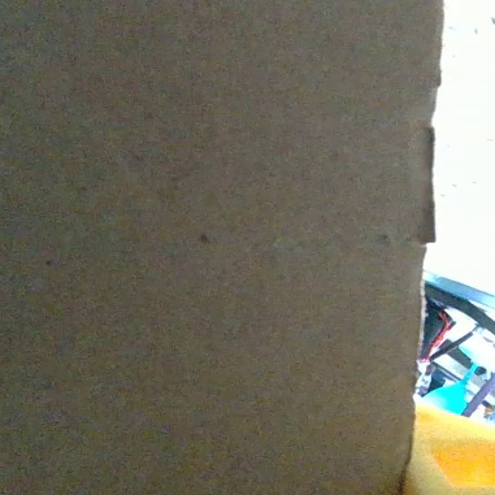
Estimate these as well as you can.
Question: My camera shows the cardboard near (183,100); should I move up or down in this frame to point straight at it?
Answer: up

